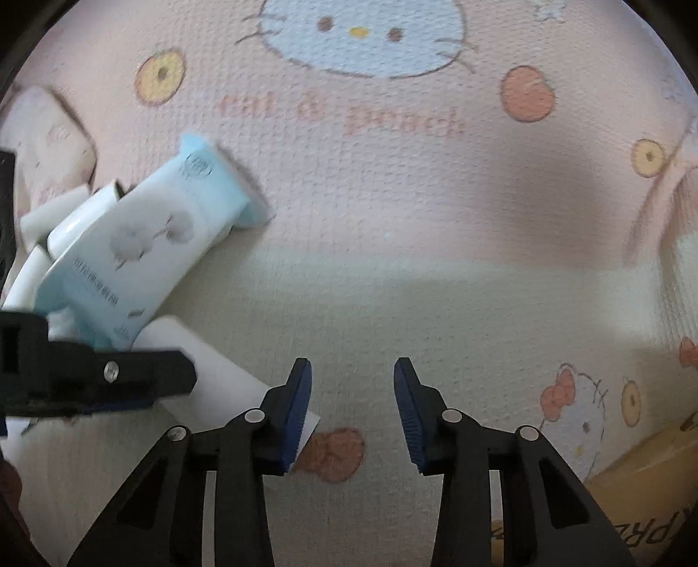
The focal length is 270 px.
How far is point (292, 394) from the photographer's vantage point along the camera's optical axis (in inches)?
3.58

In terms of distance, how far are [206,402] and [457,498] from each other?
0.108m

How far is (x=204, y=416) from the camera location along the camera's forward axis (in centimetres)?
10.3

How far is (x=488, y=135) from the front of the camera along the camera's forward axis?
0.169 meters

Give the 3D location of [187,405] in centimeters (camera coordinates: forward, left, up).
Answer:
(10.4, 7.7, -5.4)

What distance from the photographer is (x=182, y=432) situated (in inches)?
2.58

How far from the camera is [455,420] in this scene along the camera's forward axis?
2.90 inches

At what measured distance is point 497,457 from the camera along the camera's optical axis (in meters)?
0.062

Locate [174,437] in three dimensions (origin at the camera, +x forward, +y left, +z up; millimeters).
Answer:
(62, 54, -45)

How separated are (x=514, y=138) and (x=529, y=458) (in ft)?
0.750

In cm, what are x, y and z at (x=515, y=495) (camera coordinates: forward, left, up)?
(4.8, -4.8, -5.7)

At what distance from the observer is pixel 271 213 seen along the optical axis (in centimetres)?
21.8

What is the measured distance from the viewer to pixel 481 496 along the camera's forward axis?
4.5cm

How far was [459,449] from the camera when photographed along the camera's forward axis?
0.203 ft
